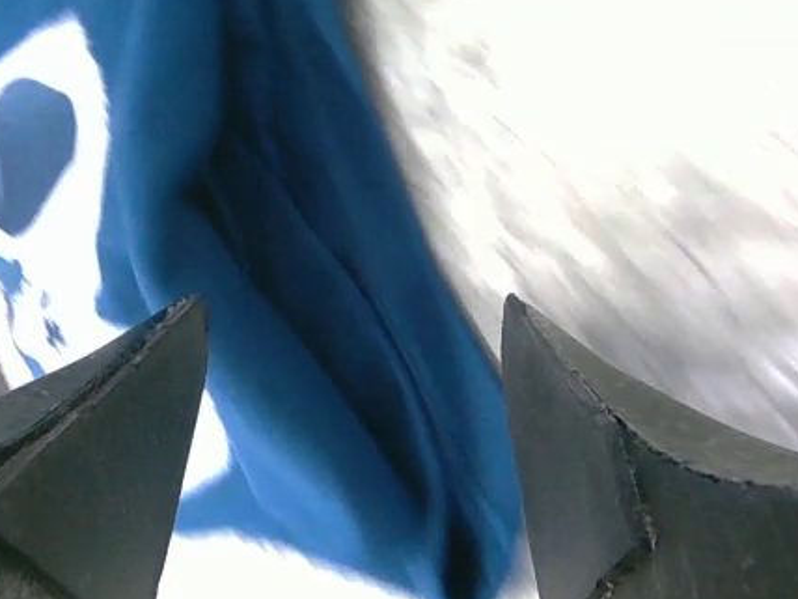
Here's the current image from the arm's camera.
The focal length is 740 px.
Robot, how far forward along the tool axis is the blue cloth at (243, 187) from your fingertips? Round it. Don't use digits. Six centimetres
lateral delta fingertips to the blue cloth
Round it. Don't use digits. Left three centimetres
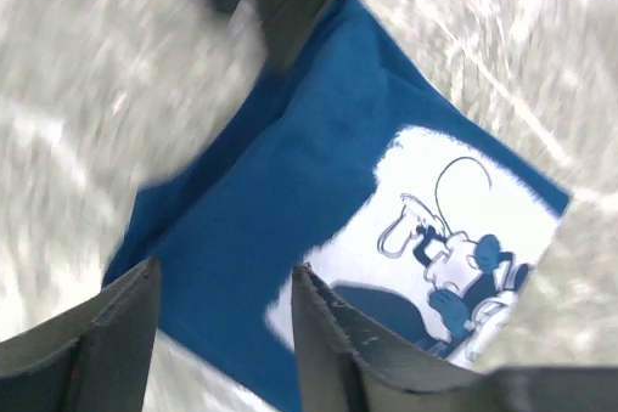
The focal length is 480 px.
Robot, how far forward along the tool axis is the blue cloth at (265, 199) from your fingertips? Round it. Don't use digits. Ten centimetres
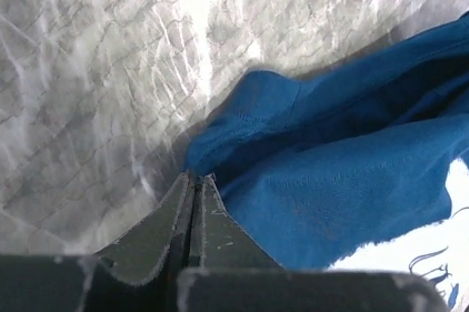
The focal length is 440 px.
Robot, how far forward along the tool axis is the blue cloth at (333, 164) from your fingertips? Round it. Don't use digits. Two centimetres
